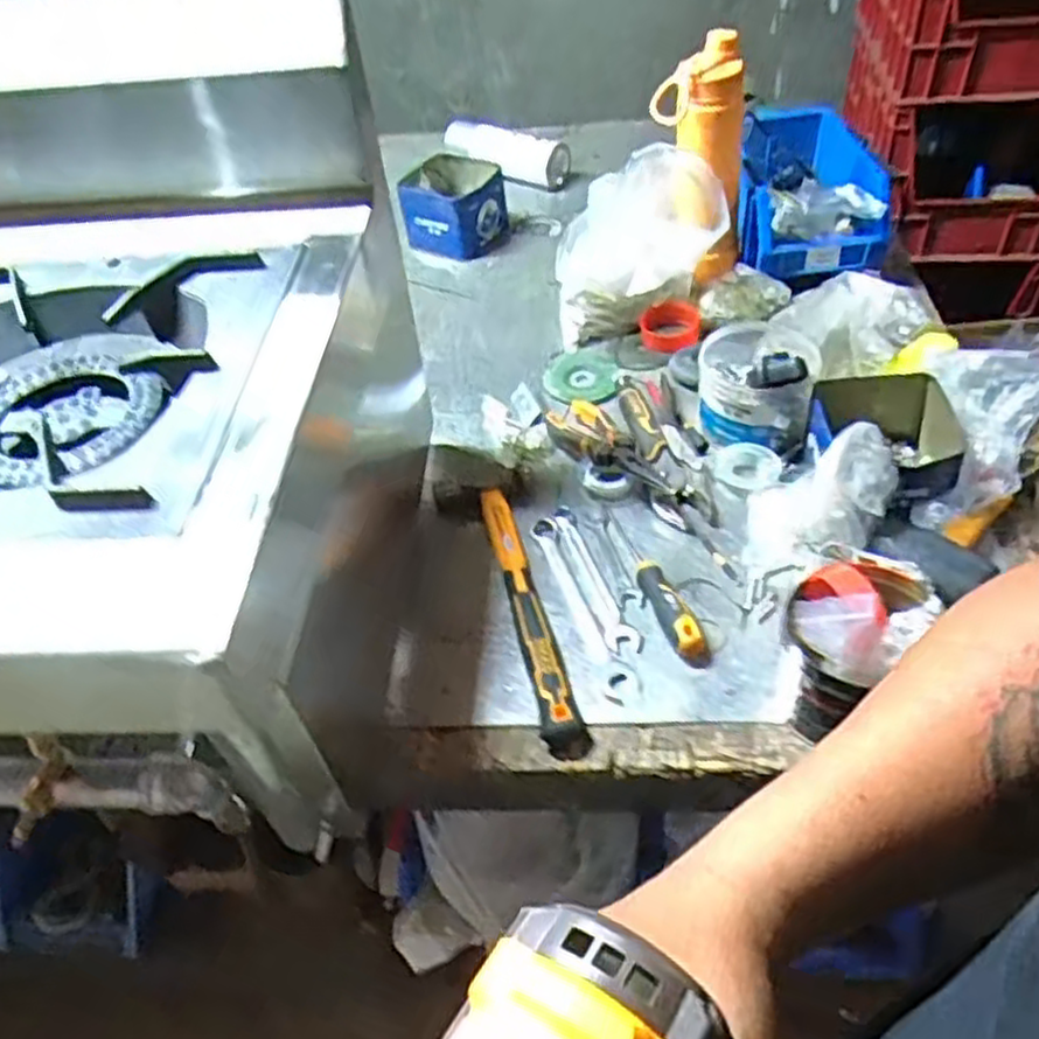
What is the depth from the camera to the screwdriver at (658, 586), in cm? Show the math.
Edge pixels: (609, 513), (704, 667)
Real size across the view ≈ 16.0 cm
Size in the image = √((704 - 609)² + (667 - 513)²) = 181 px
Focal length ≈ 870 px
Depth = focal length × real size / size in the image = 870 × 16.0 / 181 = 76.9 cm
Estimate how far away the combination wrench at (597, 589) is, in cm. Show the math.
Edge pixels: (557, 510), (637, 652)
Real size across the view ≈ 14.8 cm
Size in the image = √((637 - 557)² + (652 - 510)²) = 163 px
Depth = focal length × real size / size in the image = 870 × 14.8 / 163 = 79.0 cm
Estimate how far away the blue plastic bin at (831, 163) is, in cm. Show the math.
Edge pixels: (813, 106), (813, 286)
Real size across the view ≈ 22.7 cm
Size in the image = 286 - 106 = 180 px
Depth = focal length × real size / size in the image = 870 × 22.7 / 180 = 109.7 cm
